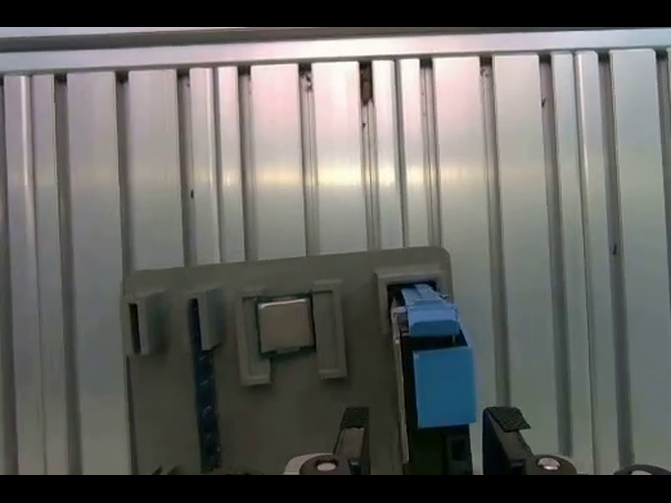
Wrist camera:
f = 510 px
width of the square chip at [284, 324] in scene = 3.3 cm
